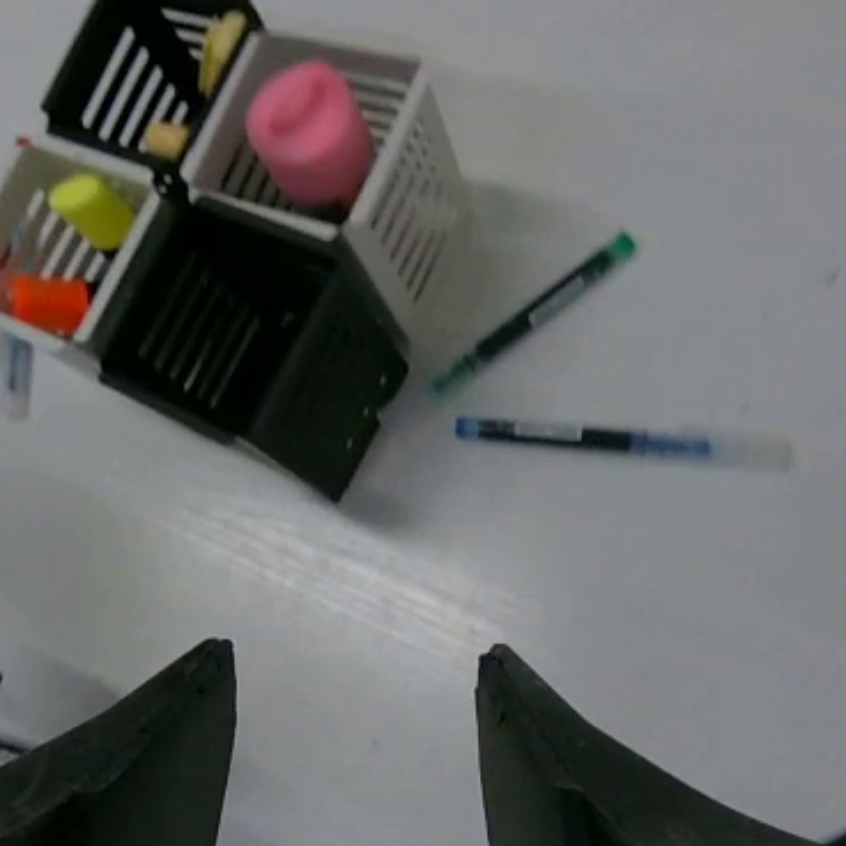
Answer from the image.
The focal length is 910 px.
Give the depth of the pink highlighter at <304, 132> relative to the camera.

32.6cm

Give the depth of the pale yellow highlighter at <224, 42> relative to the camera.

37.5cm

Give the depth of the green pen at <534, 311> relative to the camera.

41.5cm

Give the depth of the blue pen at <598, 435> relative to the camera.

39.5cm

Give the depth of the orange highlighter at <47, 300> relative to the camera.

41.0cm

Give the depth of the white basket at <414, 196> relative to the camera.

37.7cm

